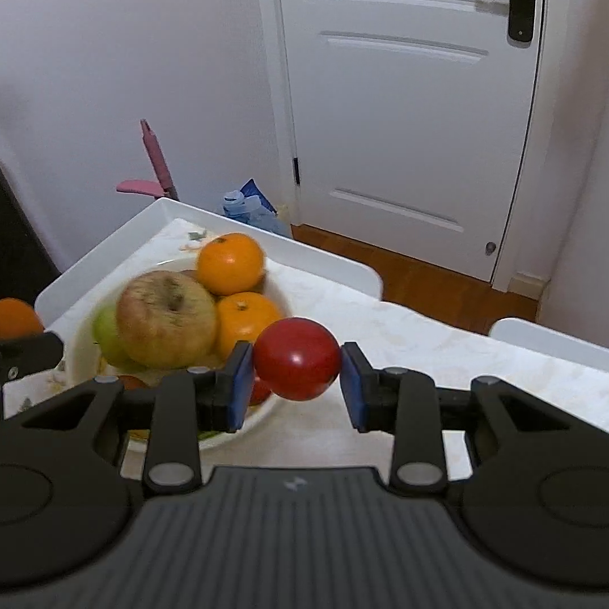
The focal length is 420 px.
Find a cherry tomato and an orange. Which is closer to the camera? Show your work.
Cherry tomato: at (295, 354), depth ≈ 13.1 cm
Orange: at (229, 262), depth ≈ 33.1 cm
Depths: 13.1 < 33.1
Closer: cherry tomato
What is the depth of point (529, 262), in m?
1.219
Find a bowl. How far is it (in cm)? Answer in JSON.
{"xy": [84, 362], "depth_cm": 32.1}
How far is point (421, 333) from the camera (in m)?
0.342
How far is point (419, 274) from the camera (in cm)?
143.7
